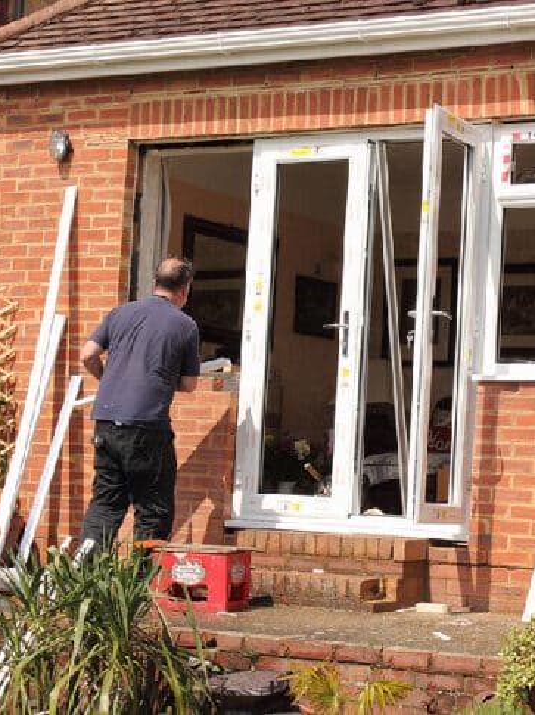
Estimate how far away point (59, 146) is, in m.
9.805
